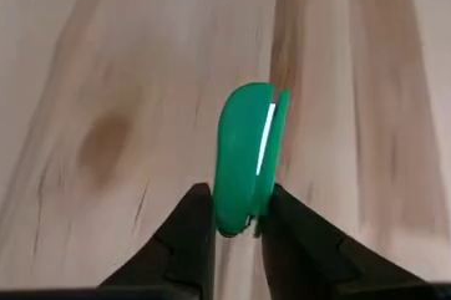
[request] How wide is the green stapler remover from the gripper's point of view? [mm]
[reply] ~15 millimeters
[request] How much length does the green stapler remover have? [mm]
[reply] ~39 millimeters
[request] Depth estimate for the green stapler remover, please. [mm]
[reply] ~98 millimeters
